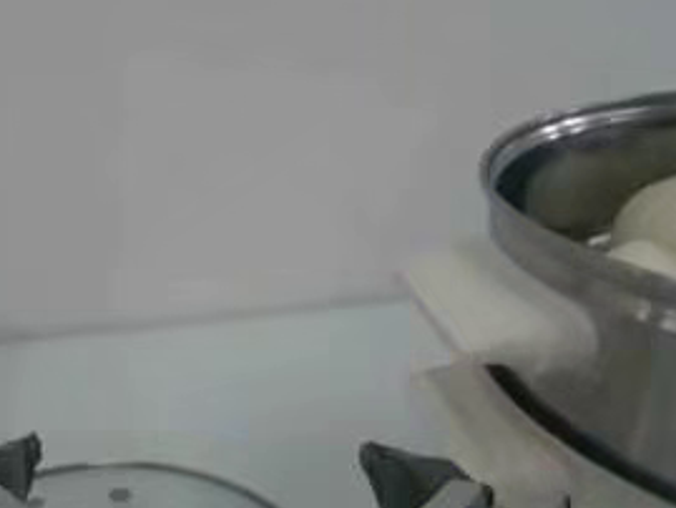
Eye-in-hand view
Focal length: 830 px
What's the camera depth reading for point column 315, row 199? (in cm) 69.2 cm
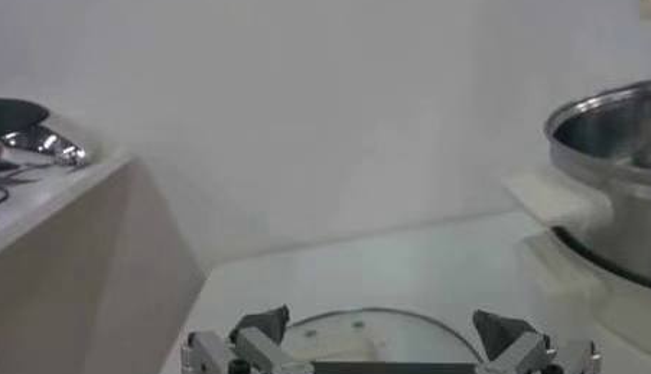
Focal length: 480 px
What's the camera depth reading for point column 270, row 185? (in cm) 72.2 cm
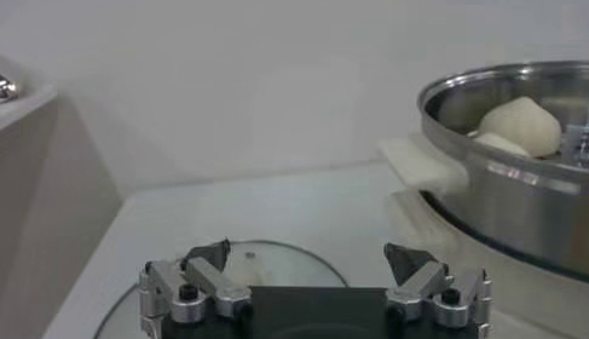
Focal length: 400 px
What's the camera depth reading for point column 23, row 237? (in cm) 76.5 cm
